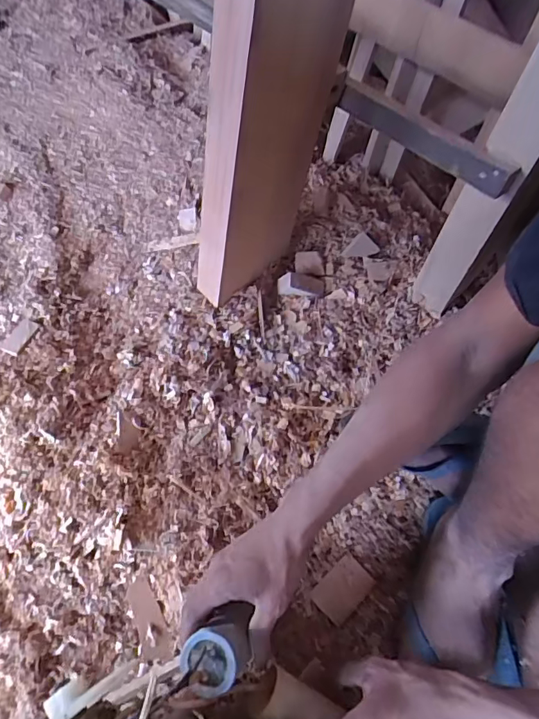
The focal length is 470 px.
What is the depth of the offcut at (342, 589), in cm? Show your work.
Opposite edges: (321, 611), (364, 568)
True size ≈ 6.6 cm
Size in the image = sqrt((364 - 321)^2 + (611 - 568)^2) = 61 px
Distance from the camera = focal length * true size / size in the image = 470 * 6.6 / 61 = 50.9 cm
